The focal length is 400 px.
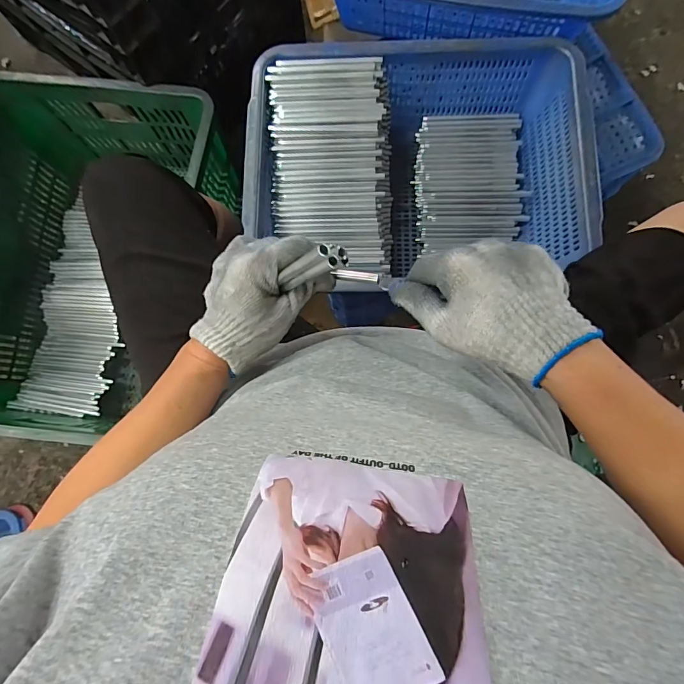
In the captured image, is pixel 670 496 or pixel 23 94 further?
pixel 23 94

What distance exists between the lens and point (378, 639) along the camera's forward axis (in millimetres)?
134

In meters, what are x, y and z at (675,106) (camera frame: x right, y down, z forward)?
(0.762, -0.537, 0.910)

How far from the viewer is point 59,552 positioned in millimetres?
192

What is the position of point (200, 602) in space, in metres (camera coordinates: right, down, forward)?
(-0.051, 0.094, 0.144)

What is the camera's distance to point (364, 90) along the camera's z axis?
21.38 inches

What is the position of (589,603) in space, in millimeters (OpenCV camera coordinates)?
(92, 97, 148)

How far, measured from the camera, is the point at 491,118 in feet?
1.997

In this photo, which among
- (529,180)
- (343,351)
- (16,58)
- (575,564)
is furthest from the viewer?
(16,58)

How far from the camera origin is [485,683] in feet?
0.411

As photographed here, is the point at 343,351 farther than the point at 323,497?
Yes

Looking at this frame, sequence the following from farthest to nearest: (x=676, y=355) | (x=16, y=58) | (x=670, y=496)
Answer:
(x=16, y=58) > (x=676, y=355) > (x=670, y=496)

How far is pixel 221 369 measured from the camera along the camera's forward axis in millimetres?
318

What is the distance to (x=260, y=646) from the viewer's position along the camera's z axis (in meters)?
0.132

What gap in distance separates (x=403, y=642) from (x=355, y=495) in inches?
2.17

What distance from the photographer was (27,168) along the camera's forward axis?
819 millimetres

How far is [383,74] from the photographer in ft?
1.785

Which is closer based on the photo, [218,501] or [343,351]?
[218,501]

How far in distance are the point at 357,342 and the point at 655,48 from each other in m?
1.146

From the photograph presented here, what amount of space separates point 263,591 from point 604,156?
2.569 ft

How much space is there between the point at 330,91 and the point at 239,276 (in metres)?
0.387

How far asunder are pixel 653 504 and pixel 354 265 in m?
0.409

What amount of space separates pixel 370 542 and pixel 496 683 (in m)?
0.056
